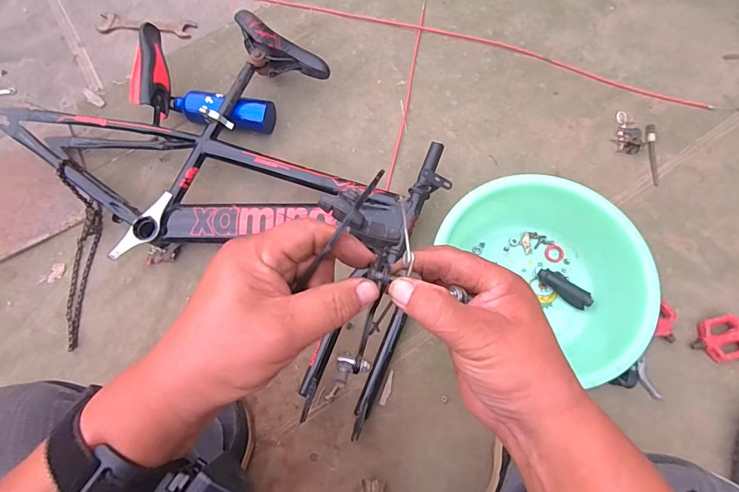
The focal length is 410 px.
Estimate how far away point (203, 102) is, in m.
0.84
